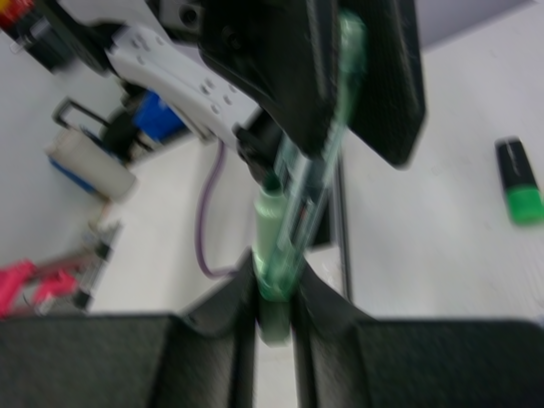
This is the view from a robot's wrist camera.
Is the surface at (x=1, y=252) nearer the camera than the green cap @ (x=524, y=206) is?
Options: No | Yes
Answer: No
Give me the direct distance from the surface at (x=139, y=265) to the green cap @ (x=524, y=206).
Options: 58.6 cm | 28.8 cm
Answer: 58.6 cm
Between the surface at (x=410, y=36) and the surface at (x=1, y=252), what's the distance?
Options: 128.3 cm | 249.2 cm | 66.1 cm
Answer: 249.2 cm
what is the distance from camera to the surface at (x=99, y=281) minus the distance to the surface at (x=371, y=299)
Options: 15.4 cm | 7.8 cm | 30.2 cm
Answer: 30.2 cm
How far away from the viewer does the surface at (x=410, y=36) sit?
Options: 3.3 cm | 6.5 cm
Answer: 6.5 cm
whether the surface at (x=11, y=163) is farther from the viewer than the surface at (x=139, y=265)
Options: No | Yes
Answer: Yes
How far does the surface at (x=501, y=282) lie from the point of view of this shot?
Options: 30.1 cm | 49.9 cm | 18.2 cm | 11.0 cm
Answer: 30.1 cm
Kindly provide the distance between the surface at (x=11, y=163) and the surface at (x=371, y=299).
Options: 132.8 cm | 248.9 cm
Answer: 248.9 cm
